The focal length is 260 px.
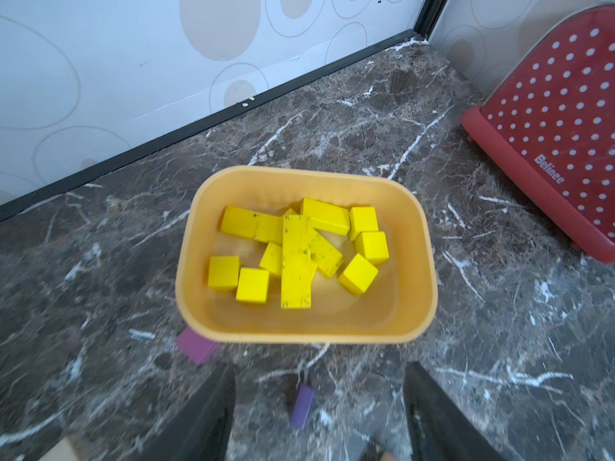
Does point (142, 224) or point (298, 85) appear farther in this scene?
point (298, 85)

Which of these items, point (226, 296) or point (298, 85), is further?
point (298, 85)

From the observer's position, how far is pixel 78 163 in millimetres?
347

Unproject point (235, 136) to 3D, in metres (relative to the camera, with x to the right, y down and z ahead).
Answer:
(-0.101, -0.126, 0.374)

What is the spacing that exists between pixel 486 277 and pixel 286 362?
27.3cm

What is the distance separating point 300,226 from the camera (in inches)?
10.86

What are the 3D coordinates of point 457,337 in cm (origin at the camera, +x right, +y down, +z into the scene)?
(17.9, 11.9, 29.9)

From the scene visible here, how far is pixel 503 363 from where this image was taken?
0.29 metres

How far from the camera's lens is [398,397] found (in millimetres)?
271

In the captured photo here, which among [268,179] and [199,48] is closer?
[268,179]

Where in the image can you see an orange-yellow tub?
[312, 332]

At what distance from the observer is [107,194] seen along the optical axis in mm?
324

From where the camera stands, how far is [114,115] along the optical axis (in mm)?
336

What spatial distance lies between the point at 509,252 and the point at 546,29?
352mm

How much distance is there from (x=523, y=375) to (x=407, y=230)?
207 millimetres

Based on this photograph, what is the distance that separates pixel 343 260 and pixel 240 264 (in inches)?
4.53

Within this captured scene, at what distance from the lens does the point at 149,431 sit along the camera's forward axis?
24.5cm

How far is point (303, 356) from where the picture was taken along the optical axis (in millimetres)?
278
